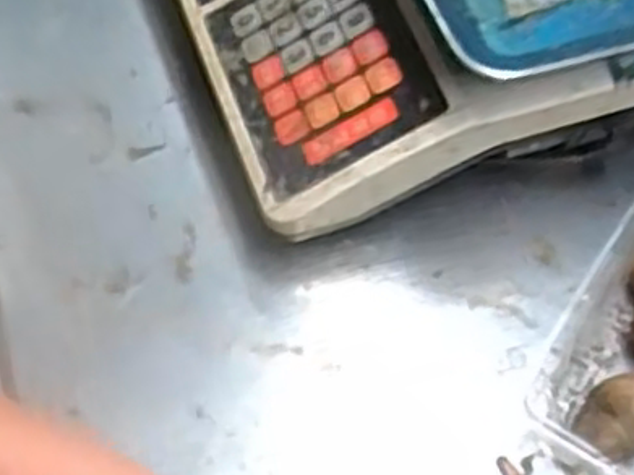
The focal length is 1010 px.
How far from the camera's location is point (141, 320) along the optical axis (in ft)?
1.624

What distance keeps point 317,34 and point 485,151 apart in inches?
4.05

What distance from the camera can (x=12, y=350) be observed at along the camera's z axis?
1.593 feet

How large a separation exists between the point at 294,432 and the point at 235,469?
0.032 metres

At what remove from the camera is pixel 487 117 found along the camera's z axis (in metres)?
0.467

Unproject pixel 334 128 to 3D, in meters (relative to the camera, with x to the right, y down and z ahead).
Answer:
(0.008, -0.052, 0.488)

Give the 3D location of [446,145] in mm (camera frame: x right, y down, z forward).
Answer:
(59, -42, 471)

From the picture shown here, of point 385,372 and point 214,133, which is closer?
point 385,372

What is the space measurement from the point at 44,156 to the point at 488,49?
0.237 m

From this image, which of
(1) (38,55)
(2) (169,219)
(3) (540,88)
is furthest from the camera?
(1) (38,55)

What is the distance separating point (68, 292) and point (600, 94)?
0.272m

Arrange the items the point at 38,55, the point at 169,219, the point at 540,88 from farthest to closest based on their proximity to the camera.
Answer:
the point at 38,55, the point at 169,219, the point at 540,88

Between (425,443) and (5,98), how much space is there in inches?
11.53

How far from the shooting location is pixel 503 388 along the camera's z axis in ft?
1.591

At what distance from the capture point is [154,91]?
1.842 ft

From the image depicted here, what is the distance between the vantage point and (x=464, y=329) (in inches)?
19.69

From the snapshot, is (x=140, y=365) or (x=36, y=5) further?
(x=36, y=5)

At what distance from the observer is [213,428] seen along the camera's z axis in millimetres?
467

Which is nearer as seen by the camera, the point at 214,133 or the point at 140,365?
the point at 140,365

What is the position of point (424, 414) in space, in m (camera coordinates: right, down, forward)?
(0.051, 0.083, 0.476)

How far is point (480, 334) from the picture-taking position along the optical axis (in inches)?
19.68

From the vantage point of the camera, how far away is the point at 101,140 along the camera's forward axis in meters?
0.543

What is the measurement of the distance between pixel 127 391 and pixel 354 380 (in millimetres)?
108
